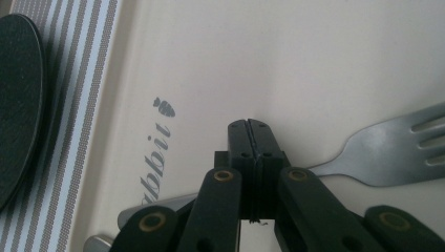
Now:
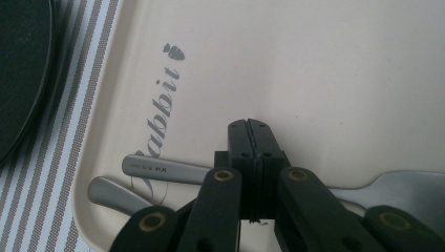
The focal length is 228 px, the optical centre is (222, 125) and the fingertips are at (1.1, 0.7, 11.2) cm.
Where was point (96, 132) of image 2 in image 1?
[89, 189]
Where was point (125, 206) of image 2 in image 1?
out of view
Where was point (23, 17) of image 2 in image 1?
[14, 57]
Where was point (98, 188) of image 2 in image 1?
[93, 248]
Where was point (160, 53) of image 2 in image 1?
[150, 107]
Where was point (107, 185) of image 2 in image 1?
[101, 244]
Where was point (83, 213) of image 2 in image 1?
out of view
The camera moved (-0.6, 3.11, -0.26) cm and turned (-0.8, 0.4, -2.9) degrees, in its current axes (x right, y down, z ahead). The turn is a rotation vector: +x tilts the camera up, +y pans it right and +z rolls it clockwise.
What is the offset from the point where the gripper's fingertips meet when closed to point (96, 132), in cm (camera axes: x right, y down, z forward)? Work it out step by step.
Same point in image 1: (89, 189)
Lens distortion: small
With the camera's turn undone = (89, 189) rotated by (0.8, -0.4, 2.9) degrees = (84, 179)
Disparity in y = 179 - 132 = 47 px
Pixels from centre = 179 - 125 = 54 px
Depth = (focal length × move down - pixels from centre × move ahead) / disparity = (228 × 3.11 - 54 × (-0.26)) / 47 = (709.08 - (-14.04)) / 47 = 723.12 / 47 = 15.4 cm
Right of the camera = (x - centre x) × depth / focal length = (96 - 222) × 15.4 / 228 = -8.5 cm
Down from the camera = (y - centre y) × depth / focal length = (132 - 125) × 15.4 / 228 = 0.5 cm
From the fingertips = (right, down, depth) - fingertips = (-8.5, 0.5, 15.4) - (1.1, 0.7, 11.2) = (-9.6, -0.2, 4.2) cm
Would the fingertips close on that exact spot? no
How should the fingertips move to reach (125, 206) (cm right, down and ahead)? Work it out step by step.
Same point in image 1: out of view, so can't triangulate
Estimated depth ≈ 13.4 cm
Right of the camera = (x - centre x) × depth / focal length = (125 - 222) × 13.4 / 228 = -5.7 cm
Down from the camera = (y - centre y) × depth / focal length = (206 - 125) × 13.4 / 228 = 4.8 cm
From the fingertips = (right, down, depth) - fingertips = (-5.7, 4.8, 13.4) - (1.1, 0.7, 11.2) = (-6.8, 4.1, 2.2) cm
Would the fingertips close on that exact spot? no
